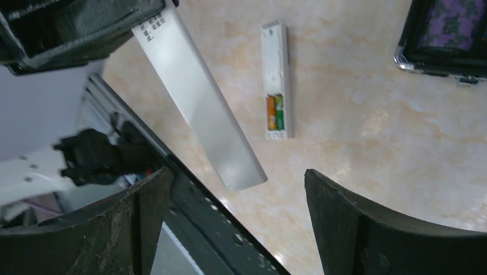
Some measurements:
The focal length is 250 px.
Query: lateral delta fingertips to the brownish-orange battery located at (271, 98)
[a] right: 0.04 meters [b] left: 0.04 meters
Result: [a]
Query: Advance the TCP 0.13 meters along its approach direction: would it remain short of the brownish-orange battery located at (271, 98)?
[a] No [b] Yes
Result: [b]
